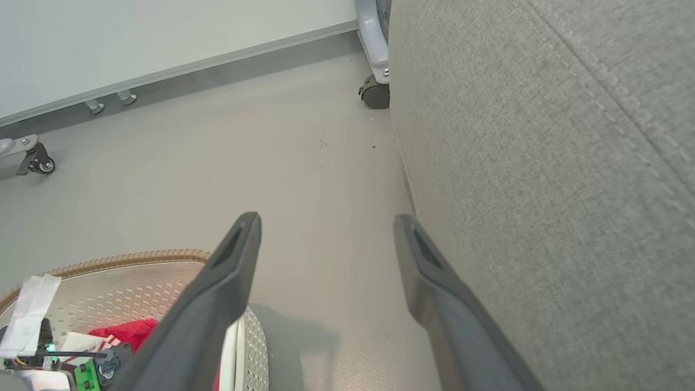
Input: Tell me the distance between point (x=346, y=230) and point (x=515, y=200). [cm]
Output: Close to 34.3 centimeters.
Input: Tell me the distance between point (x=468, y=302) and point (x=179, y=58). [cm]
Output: Close to 76.9 centimeters.
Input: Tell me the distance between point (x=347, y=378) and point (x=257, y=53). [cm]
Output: Close to 63.6 centimeters.
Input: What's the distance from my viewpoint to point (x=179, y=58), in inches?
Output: Depth: 26.3 inches.
